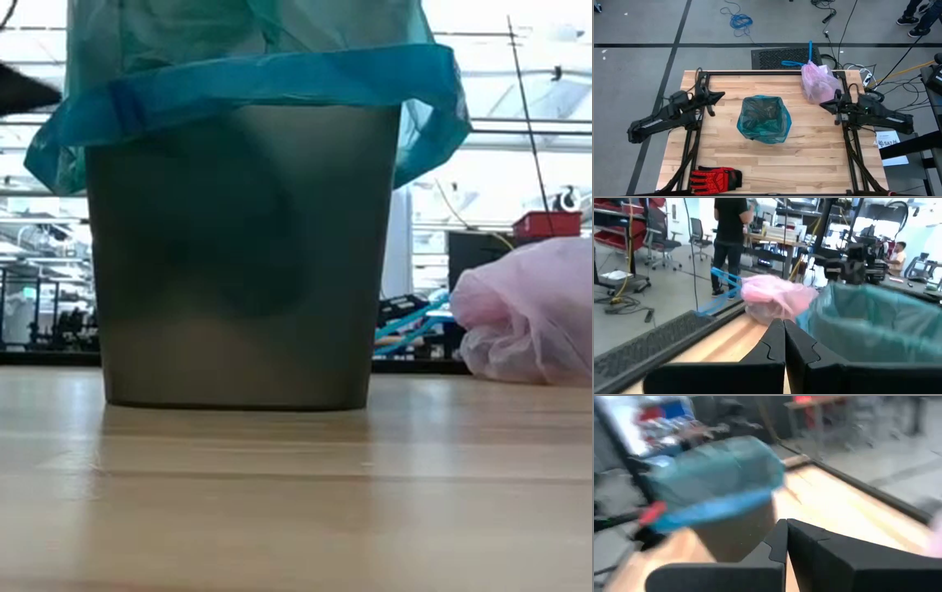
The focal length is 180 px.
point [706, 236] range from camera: 424 centimeters
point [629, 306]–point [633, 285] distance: 64 centimeters
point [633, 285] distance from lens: 254 centimeters
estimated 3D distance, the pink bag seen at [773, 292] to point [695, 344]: 30 centimeters
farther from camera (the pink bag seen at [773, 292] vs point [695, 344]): the pink bag seen at [773, 292]
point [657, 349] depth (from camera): 69 centimeters
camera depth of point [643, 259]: 349 centimeters
